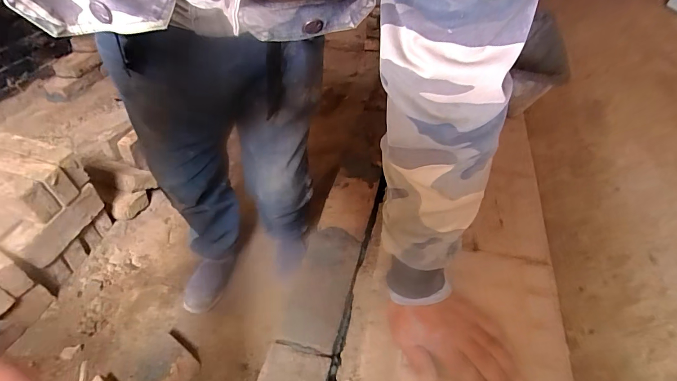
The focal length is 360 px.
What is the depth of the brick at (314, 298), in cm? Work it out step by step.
Endpoints: (337, 226), (302, 347)
Physical span ≈ 24.4 cm
Apparent span = √((337 − 302)² + (347 − 226)²) = 126 px
Distance = focal length × physical span / apparent span = 360 × 24.4 / 126 = 69.7 cm
